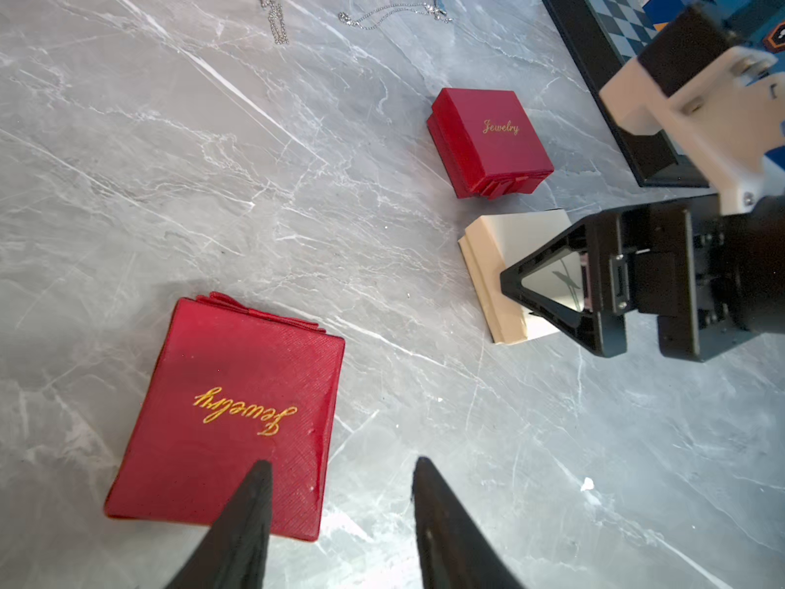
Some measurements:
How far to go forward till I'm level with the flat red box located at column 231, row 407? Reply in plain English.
The forward offset of the flat red box located at column 231, row 407 from the gripper's fingertips along the gripper's axis is 4.9 centimetres.
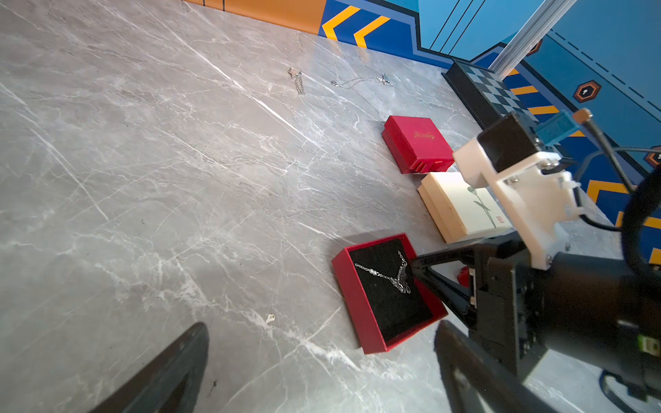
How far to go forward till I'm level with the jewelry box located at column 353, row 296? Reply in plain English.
The forward offset of the jewelry box located at column 353, row 296 from the gripper's fingertips along the gripper's axis is 8.7 centimetres.
